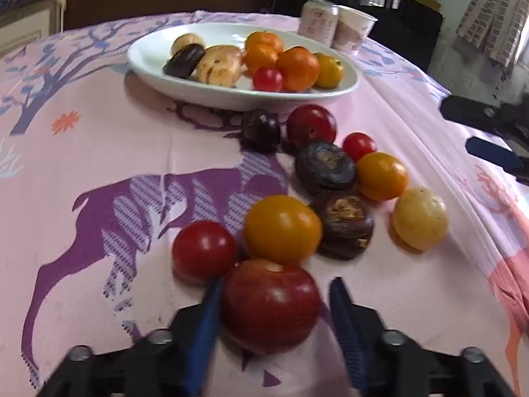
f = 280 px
Splitting the picture with one vertical line so the red tomato located at (204, 249) and the pale yellow fruit located at (420, 218) land on different sides, which side gets the red tomato located at (204, 249): left or right?

left

Looking from the bottom of the picture upward, is the yellow-orange fruit located at (282, 230) seen later than the dark red plum?

yes

If a pointer moved straight across the picture from left to right, would it pass the dark red plum before the pale yellow fruit located at (420, 218)?

yes

Sorting items by how far they are from the camera, farthest first, does the pale yellow fruit located at (420, 218) come after the dark red plum?

no

